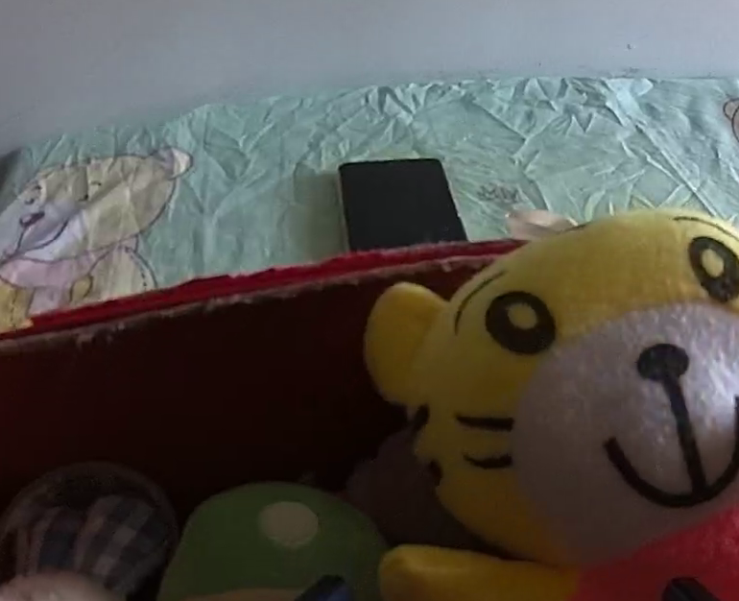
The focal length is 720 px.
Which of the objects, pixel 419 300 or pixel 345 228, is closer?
pixel 419 300

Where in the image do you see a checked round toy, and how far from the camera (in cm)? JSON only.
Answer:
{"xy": [77, 516], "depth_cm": 22.4}

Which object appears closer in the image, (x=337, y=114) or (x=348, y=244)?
(x=348, y=244)

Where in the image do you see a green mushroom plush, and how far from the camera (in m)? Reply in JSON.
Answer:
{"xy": [272, 546], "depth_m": 0.171}

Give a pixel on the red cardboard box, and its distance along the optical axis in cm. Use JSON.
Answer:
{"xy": [145, 336], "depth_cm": 21.5}

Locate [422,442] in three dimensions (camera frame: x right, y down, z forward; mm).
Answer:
(13, 34, 172)

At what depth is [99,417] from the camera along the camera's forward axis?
0.235m

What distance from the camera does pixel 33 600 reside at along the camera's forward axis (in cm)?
15.7

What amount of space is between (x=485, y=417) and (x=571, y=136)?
427mm

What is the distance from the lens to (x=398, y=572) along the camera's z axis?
0.151m

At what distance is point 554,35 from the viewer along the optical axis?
1.951ft

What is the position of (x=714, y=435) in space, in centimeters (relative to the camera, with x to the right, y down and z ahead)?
(7.4, 2.8, 14.0)

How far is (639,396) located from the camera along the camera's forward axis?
0.145 metres

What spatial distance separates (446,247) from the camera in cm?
22.9

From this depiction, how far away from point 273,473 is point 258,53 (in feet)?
1.322

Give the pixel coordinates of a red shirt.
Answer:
[717,583]

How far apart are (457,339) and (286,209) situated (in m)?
0.310

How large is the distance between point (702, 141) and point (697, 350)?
18.45 inches

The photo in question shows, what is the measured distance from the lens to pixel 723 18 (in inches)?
23.51

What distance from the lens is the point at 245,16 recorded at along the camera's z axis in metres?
0.539
